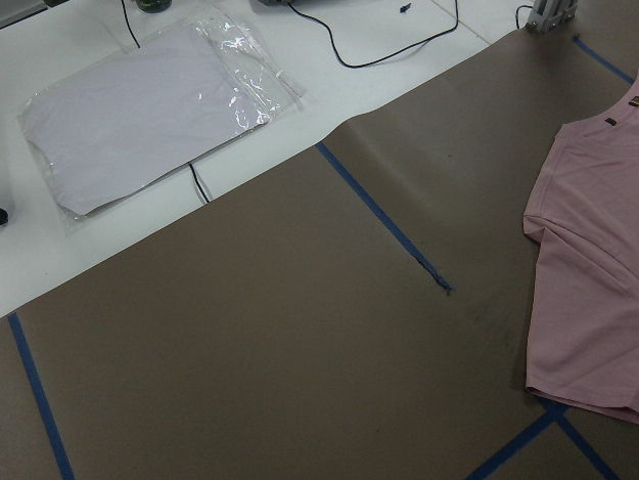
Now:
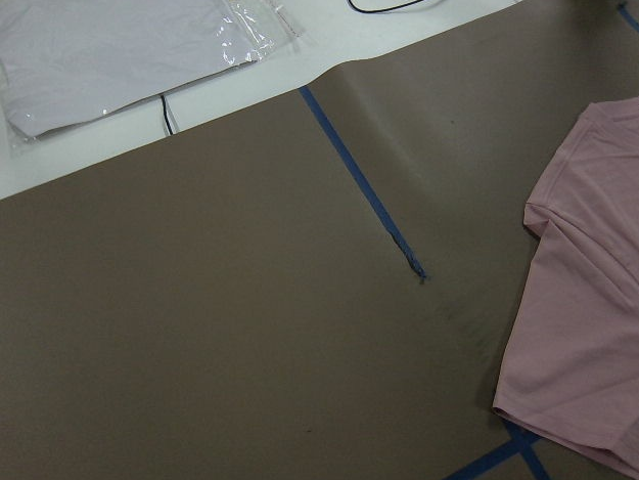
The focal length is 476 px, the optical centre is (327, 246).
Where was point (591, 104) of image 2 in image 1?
[564, 125]
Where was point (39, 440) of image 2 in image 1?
[152, 470]
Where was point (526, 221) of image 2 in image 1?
[526, 231]
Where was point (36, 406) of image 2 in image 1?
[144, 443]
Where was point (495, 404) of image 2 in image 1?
[528, 384]
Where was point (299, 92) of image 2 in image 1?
[316, 148]
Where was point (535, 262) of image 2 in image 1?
[539, 264]
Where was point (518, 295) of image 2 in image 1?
[531, 292]
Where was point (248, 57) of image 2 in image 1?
[260, 120]
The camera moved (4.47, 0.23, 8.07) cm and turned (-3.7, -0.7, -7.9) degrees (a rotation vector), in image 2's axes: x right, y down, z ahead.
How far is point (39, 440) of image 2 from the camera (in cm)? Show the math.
Match in image 1: (152, 470)
Lens distortion: small
Corrected for the turn = (152, 470) rotated by (3.7, 0.7, 7.9) degrees = (137, 408)
Parallax in x = 137 - 39 = 98 px
Pixels from centre = 137 - 327 = -190 px
Depth = (focal length * move right - pixels from centre * move ahead) / parallax = (476 * 4.47 - (-190) * 8.07) / 98 = (2127.72 - (-1533.3)) / 98 = 3661.02 / 98 = 37.4 cm
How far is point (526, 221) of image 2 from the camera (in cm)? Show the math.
Match in image 1: (526, 231)
Lens distortion: small
Corrected for the turn = (526, 231) rotated by (3.7, 0.7, 7.9) degrees = (536, 228)
Parallax in x = 536 - 526 = 10 px
Pixels from centre = 536 - 327 = 209 px
Depth = (focal length * move right - pixels from centre * move ahead) / parallax = (476 * 4.47 - 209 * 8.07) / 10 = (2127.72 - 1686.63) / 10 = 441.09 / 10 = 44.1 cm
